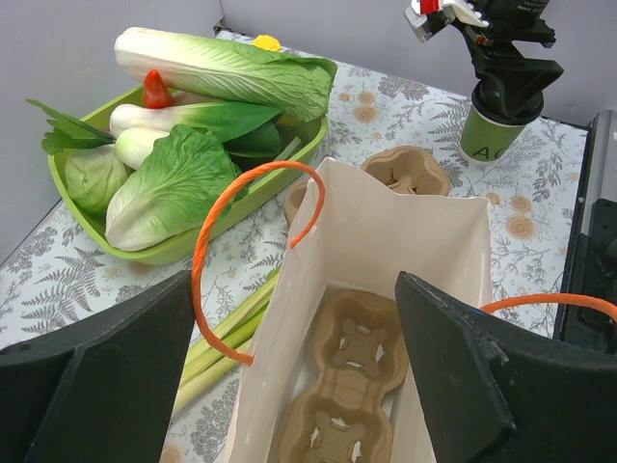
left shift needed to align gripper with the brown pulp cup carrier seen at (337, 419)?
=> No
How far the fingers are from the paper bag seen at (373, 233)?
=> ~16cm
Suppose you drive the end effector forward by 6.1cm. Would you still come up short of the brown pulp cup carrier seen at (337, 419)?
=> No
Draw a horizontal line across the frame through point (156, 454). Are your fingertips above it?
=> Yes
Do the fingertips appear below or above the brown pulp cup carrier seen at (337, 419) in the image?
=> Above
